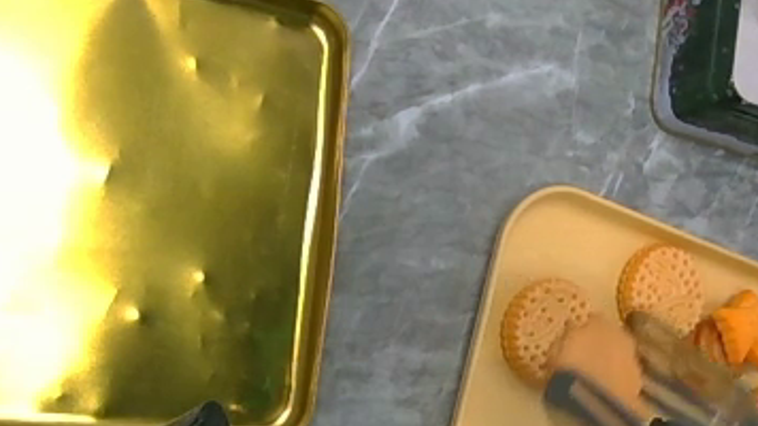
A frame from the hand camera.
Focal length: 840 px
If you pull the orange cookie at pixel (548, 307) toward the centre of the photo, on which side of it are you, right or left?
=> left
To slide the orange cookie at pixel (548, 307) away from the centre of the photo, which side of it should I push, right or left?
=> left
